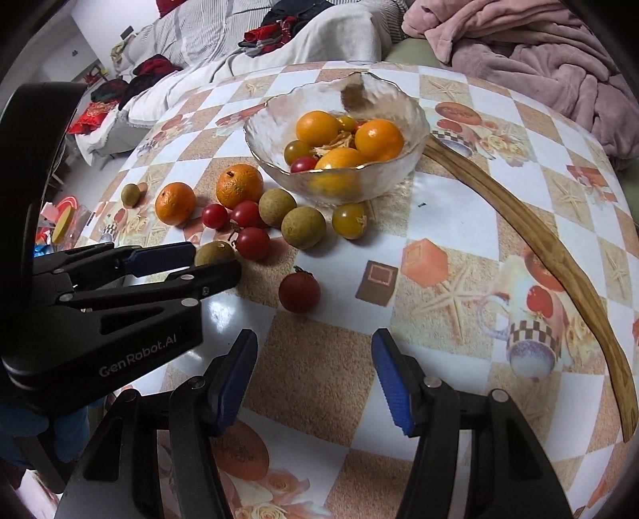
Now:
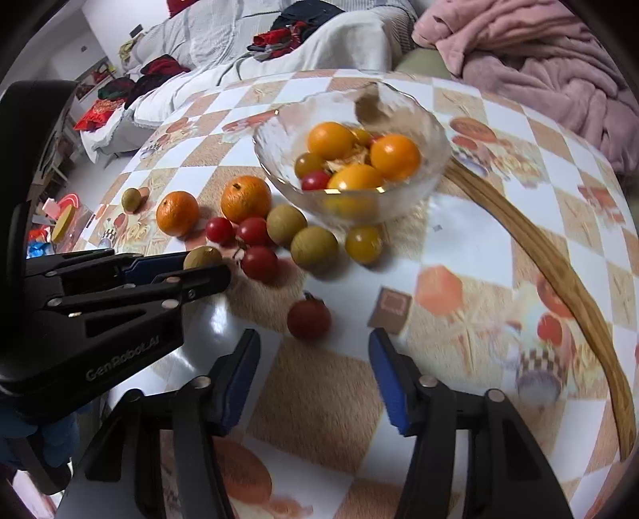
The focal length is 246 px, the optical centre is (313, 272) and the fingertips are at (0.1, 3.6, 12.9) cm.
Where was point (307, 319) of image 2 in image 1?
[298, 292]
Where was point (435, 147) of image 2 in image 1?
[416, 129]
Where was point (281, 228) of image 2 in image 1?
[272, 209]
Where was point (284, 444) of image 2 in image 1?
[279, 417]
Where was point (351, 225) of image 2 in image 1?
[337, 204]
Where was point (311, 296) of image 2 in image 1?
[301, 270]
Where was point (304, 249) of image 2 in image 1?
[293, 227]
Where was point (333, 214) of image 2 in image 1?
[320, 194]
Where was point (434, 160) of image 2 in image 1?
[415, 141]
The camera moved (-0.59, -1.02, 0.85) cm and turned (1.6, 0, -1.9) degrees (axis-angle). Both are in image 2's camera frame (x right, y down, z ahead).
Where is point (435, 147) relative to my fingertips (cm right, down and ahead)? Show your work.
In image 1: (416, 129)
Lens distortion: too large to triangulate
Depth by eye ≈ 13.1 cm
Right of the camera ≈ 8.0 cm
Down from the camera ≈ -8.2 cm
From the fingertips = (right, down, depth) − fingertips = (8.0, -8.2, 13.1) − (0.1, 3.6, 12.9) = (7.9, -11.8, 0.2) cm
Would closing now pinch that exact spot? no
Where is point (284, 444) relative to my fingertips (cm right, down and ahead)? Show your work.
In image 1: (279, 417)
Lens distortion: too large to triangulate
Depth by eye ≈ 11.0 cm
Right of the camera ≈ -1.6 cm
Down from the camera ≈ 9.4 cm
From the fingertips = (right, down, depth) − fingertips = (-1.6, 9.4, 11.0) − (0.1, 3.6, 12.9) = (-1.7, 5.8, -1.9) cm
Would closing now pinch that exact spot? no
